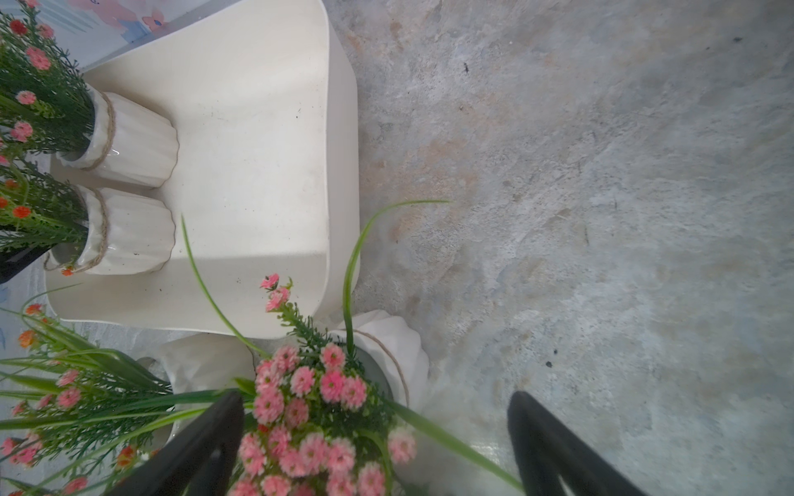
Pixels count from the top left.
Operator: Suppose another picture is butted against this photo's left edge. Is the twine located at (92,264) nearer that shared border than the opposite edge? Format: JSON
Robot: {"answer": "yes"}
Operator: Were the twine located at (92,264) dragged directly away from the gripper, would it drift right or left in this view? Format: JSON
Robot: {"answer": "left"}
